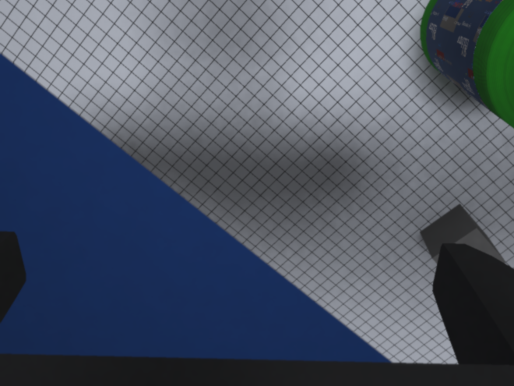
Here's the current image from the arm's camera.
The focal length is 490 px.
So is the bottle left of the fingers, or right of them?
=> right
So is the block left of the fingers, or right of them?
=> right
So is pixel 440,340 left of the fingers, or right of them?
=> right
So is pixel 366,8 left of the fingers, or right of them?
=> right
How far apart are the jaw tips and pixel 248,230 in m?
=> 0.226 metres
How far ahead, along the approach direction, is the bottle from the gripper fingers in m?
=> 0.085 metres
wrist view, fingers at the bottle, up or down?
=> up
